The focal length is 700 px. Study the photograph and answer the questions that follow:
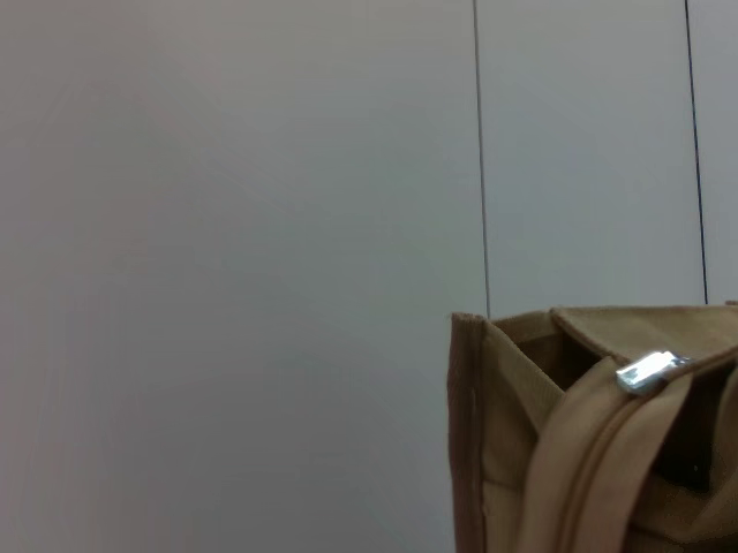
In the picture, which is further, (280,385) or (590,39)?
(590,39)

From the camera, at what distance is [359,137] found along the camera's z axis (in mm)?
515

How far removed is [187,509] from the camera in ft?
1.418

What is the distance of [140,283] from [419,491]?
10.29 inches

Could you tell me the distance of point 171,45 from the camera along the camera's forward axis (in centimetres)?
43.5

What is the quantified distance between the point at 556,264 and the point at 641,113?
0.204m

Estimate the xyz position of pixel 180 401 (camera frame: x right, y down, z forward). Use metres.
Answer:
(-0.110, 0.075, 0.431)

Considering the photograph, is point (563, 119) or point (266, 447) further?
point (563, 119)

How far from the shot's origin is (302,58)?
48.7 cm

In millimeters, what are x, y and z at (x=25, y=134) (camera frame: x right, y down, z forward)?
(-185, -80, 392)

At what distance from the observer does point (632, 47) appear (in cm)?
71.2

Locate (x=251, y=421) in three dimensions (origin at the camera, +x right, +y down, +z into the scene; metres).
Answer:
(-0.071, 0.092, 0.455)

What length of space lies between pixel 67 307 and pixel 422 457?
0.279 metres

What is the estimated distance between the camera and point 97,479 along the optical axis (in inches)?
15.94

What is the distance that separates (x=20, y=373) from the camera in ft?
1.270

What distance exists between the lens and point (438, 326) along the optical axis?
0.541 m

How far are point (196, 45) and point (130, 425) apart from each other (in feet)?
0.777

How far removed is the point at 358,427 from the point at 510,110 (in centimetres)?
30.7

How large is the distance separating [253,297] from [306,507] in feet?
0.484

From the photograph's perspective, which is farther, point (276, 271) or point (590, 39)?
point (590, 39)

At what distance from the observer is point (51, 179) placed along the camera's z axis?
1.309 ft
